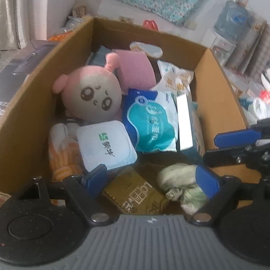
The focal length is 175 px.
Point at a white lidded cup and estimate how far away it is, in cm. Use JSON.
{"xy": [105, 146], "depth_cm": 18.2}
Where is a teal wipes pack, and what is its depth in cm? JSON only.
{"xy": [152, 123], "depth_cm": 23.5}
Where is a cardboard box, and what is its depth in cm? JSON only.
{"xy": [217, 89], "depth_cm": 29.0}
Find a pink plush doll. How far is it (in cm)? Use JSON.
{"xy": [92, 92], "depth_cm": 20.6}
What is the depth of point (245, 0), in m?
1.150
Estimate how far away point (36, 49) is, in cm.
47.1
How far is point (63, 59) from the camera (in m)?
0.212
